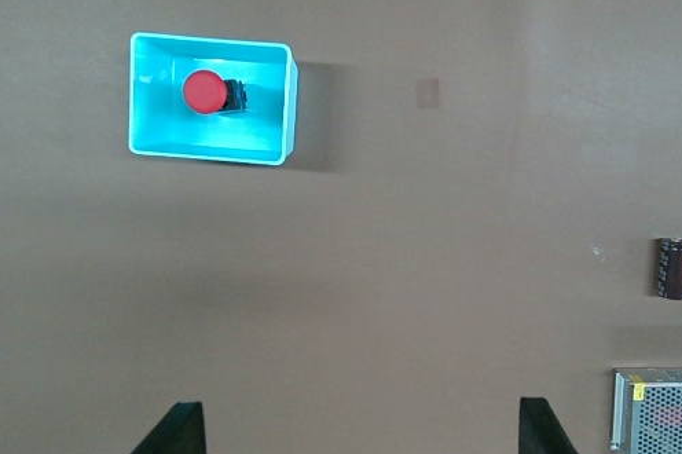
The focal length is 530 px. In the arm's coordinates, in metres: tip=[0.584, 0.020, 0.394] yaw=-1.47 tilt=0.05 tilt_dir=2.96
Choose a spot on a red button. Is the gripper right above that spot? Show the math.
Red button: at (205, 90)
Going straight down, the gripper lands at: (395, 217)
Offset right in the image ≈ -0.162 m
Offset up in the image ≈ 0.129 m
Image right, in the arm's axes = (cos(yaw), sin(yaw)) = (cos(-1.47), sin(-1.47)) = (0.101, -0.995)
Image up, in the arm's axes = (-sin(yaw), cos(yaw)) = (0.995, 0.101)
Move = offset right × image right + offset up × image up = -0.162 × (0.101, -0.995) + 0.129 × (0.995, 0.101) = (0.112, 0.174) m
Goal = tip + move = (0.584, 0.020) + (0.112, 0.174) = (0.696, 0.194) m
Distance to move = √(0.112² + 0.174²) = 0.207 m
Lined up (within 0.02 m)? 0.207 ≥ 0.02, so no
